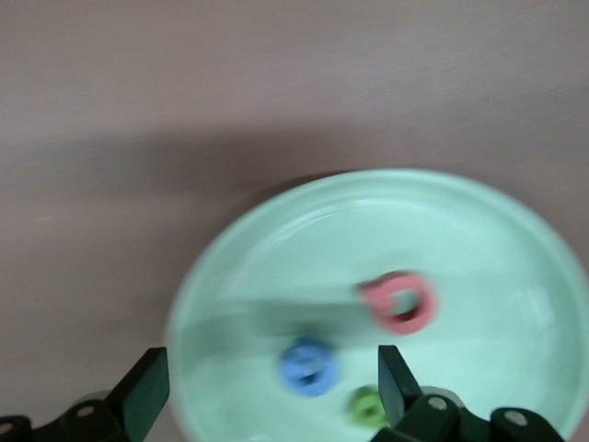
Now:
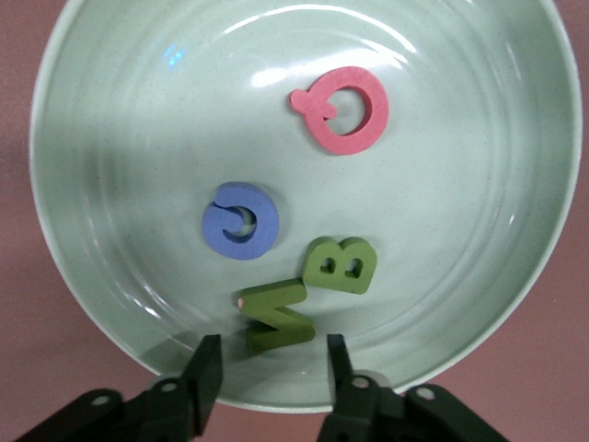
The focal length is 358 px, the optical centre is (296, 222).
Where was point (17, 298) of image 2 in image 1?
hidden
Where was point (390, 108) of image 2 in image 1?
[438, 302]
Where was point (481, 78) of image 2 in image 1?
[516, 293]
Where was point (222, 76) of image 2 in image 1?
[312, 268]
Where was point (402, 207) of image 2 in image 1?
[439, 374]
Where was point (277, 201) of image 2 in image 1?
[339, 356]
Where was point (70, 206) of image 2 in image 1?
[191, 352]
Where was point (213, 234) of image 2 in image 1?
[287, 377]
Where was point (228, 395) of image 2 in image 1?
out of view
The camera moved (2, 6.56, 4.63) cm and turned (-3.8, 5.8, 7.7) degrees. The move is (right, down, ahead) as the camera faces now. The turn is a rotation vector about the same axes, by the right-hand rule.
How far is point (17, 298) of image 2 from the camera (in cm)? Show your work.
In image 1: hidden, so can't triangulate
Depth by eye ≈ 15.8 cm
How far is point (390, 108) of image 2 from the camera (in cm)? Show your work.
In image 1: (438, 302)
Lens distortion: small
Without the rotation = (438, 302) rotated by (3.8, -5.8, -7.7) degrees = (404, 259)
Shift in y = 259 − 108 = 151 px
Pixels from centre = 259 − 222 = 37 px
Depth = (focal length × move down − pixels from centre × move ahead) / shift = (358 × 6.56 − 37 × 4.63) / 151 = (2348.48 − 171.31) / 151 = 2177.17 / 151 = 14.4 cm
